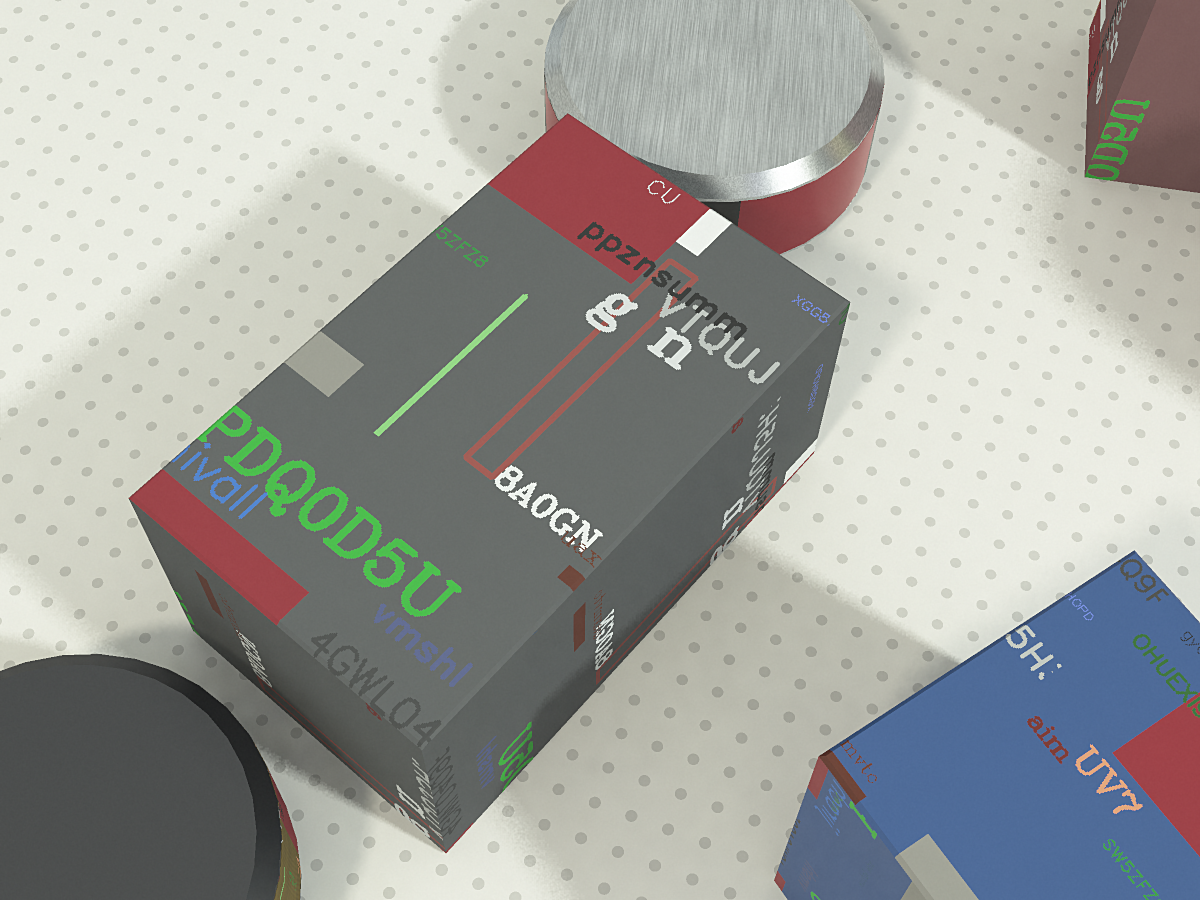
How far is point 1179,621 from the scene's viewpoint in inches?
11.61

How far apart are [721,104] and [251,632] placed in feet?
0.570

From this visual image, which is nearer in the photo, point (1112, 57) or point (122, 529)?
point (122, 529)

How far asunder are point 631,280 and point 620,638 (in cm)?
7.6

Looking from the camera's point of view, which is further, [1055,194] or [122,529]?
[1055,194]

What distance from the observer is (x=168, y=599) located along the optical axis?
1.243ft

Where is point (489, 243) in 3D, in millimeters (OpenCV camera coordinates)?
(-23, -43, 350)

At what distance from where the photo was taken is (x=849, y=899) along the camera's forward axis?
30.7cm

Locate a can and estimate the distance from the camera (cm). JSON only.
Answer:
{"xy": [728, 101], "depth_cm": 40.8}

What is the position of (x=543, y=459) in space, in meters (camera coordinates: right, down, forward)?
(-0.011, 0.002, 0.325)

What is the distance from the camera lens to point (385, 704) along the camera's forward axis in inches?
11.78

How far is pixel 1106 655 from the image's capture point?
0.956ft

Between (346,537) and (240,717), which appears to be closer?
(346,537)

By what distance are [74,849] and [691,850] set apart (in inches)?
4.86

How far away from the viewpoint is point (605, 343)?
33.8 centimetres

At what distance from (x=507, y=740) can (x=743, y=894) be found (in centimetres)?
6.0

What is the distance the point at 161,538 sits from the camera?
0.325m

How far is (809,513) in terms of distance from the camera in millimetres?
392
